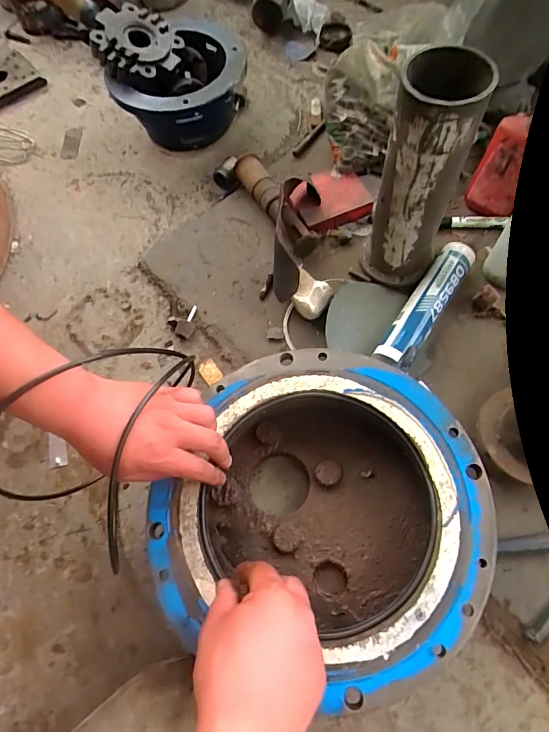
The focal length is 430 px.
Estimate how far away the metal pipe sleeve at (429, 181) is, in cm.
53.7
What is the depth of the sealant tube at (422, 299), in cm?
61.0
